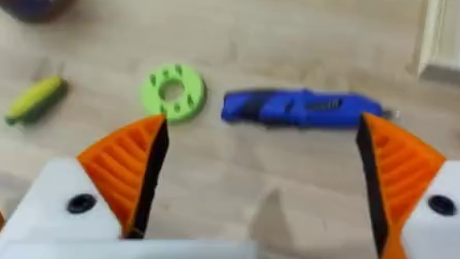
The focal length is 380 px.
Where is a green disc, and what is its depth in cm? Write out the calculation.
Position in the image: (180, 108)
Opposite edges: (141, 93), (204, 93)
Size in the image = 204 - 141 = 63 px
Actual size ≈ 9.0 cm
Distance from the camera = focal length · actual size / size in the image = 380 · 9.0 / 63 = 54.3 cm
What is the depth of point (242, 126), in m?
0.514
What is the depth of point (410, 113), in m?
0.497
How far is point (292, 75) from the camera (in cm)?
53.6
